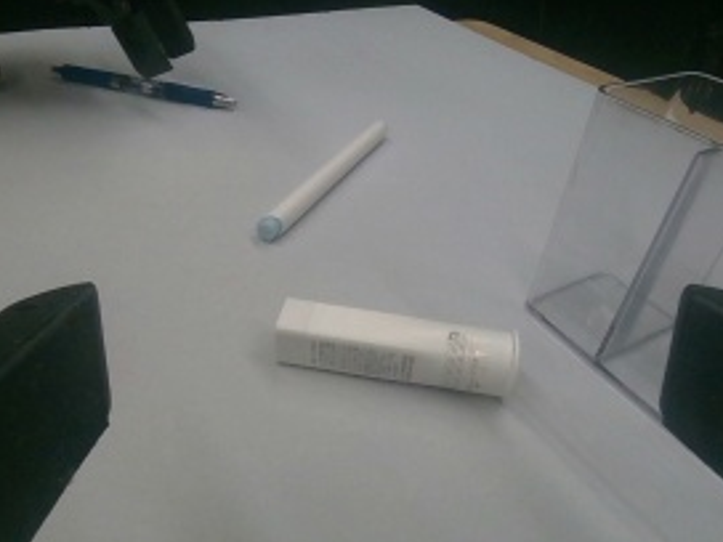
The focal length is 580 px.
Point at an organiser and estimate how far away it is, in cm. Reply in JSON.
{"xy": [719, 197], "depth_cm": 17.3}
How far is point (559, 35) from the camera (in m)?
1.44
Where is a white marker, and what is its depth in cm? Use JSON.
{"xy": [277, 221], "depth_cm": 28.6}
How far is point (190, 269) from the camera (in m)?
0.27
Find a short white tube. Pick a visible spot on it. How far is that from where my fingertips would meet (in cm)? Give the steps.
Where the fingertips would meet: at (367, 299), depth ≈ 11.2 cm
Short white tube: at (397, 349), depth ≈ 20.9 cm
Ahead = object depth − fingertip depth = 20.9 − 11.2 = 9.7 cm
Right of the fingertips ≈ 1.9 cm
Down from the fingertips ≈ 2.4 cm
Straight-line distance = √(ahead² + right² + down²) = √(9.7² + 1.9² + 2.4²) = 10.2 cm
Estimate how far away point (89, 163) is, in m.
0.34
